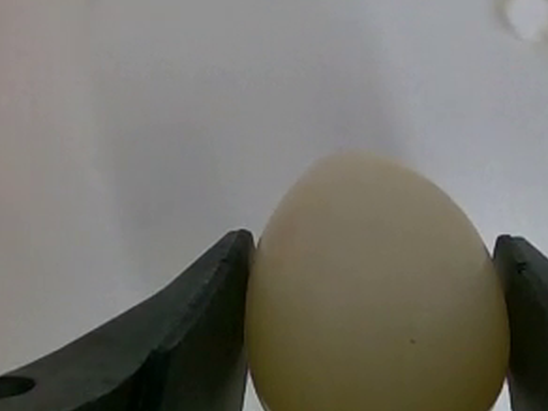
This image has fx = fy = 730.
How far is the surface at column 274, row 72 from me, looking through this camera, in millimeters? ~267 mm
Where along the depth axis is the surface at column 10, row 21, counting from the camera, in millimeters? ~282 mm
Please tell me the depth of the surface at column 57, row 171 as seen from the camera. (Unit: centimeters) ~27.9 cm
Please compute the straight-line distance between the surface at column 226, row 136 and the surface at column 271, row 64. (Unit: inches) ~1.2 in
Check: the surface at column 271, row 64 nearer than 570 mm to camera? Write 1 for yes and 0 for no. 1
